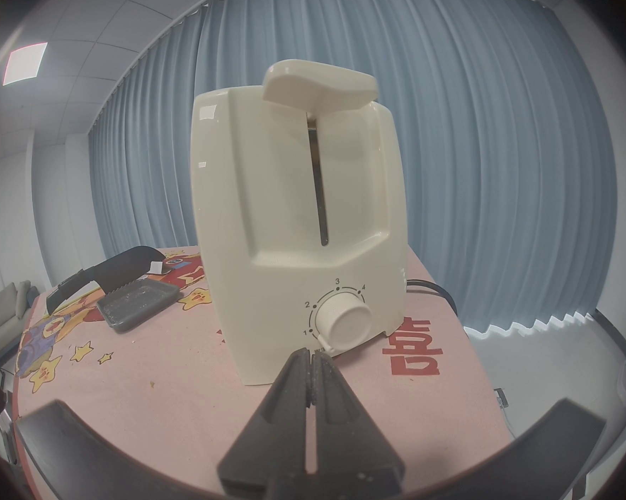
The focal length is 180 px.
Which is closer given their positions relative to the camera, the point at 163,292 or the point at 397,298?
the point at 397,298

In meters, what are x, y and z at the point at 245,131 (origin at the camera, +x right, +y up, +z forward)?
(-0.028, 0.051, 0.068)

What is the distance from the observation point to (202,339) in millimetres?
137

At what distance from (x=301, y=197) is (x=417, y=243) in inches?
37.50

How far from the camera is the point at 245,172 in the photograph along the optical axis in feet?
0.24

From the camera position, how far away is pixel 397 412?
0.07 m

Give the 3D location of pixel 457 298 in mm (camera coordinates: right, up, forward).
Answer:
(837, -271, 874)

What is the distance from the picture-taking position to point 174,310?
0.18 meters

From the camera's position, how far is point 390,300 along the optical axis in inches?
4.55

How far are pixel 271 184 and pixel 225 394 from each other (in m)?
0.12

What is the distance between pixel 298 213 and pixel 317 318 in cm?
5.3

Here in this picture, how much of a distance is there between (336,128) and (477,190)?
1023mm

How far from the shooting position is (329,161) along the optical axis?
8.6cm

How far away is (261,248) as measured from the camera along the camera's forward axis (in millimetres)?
81

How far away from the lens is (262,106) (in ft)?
0.22

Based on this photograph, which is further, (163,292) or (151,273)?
(151,273)

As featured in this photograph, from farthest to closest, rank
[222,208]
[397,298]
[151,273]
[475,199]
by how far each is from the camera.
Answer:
[475,199]
[151,273]
[397,298]
[222,208]

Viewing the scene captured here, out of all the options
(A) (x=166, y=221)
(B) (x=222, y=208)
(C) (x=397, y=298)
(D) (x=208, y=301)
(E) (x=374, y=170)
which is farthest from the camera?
(A) (x=166, y=221)

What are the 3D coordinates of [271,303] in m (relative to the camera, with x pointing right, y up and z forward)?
(-0.020, -0.025, 0.084)

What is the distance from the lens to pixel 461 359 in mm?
91

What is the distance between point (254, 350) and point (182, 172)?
4.876 ft

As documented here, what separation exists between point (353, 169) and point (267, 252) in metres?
0.06

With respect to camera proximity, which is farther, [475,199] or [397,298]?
[475,199]
